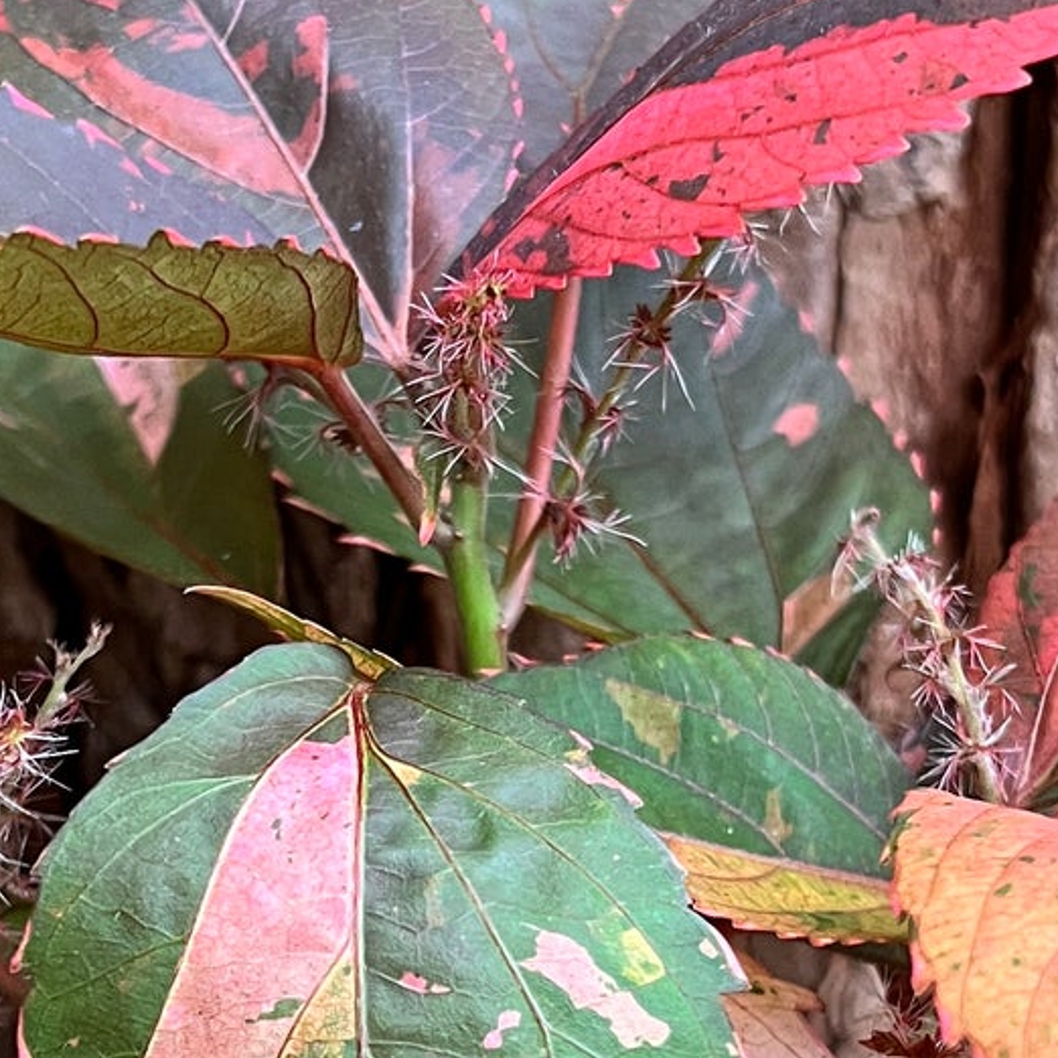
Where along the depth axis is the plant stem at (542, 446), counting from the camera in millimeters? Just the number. 420
